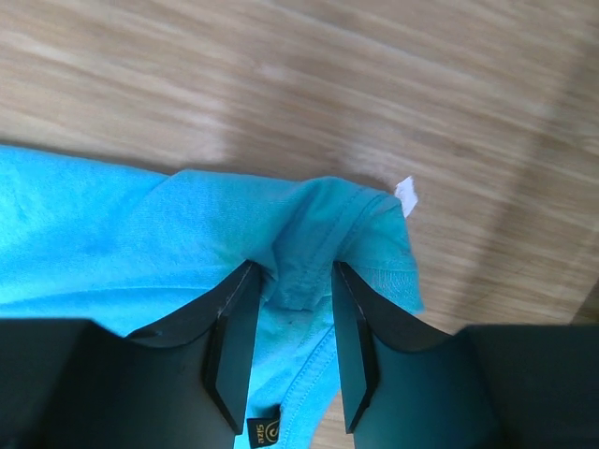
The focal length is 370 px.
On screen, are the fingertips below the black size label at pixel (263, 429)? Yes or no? No.
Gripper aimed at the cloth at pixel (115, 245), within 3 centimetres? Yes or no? No.
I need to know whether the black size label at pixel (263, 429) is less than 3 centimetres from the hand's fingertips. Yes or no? No.
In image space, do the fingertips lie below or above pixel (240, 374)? Above.
